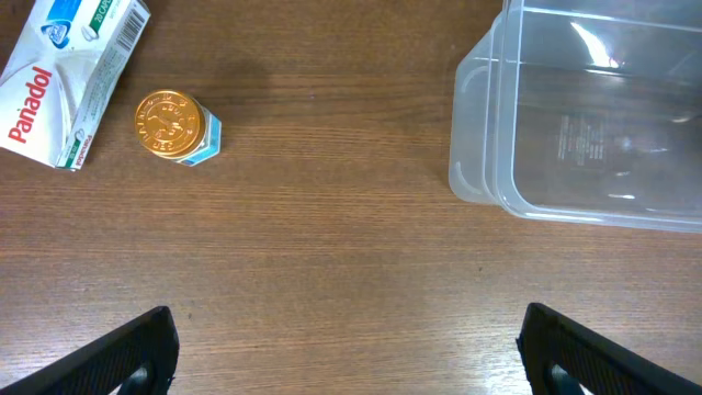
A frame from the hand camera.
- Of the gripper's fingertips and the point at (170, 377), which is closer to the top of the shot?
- The gripper's fingertips are closer to the top edge than the point at (170, 377).
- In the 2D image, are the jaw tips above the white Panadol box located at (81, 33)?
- No.
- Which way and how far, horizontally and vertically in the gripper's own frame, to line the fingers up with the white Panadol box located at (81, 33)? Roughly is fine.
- Aligning the claw with the white Panadol box located at (81, 33) in the tool frame takes 170 mm to the left and 68 mm up.
